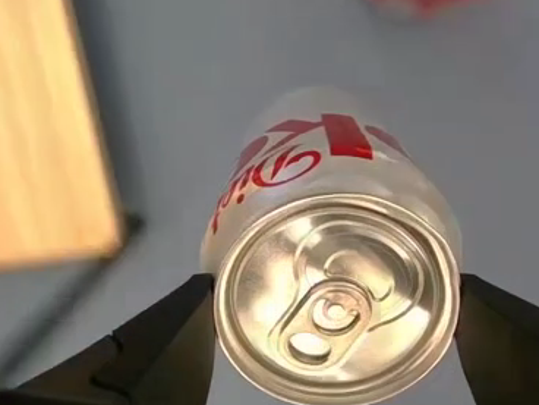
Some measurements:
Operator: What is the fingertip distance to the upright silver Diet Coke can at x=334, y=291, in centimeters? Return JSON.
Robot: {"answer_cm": 1.1}
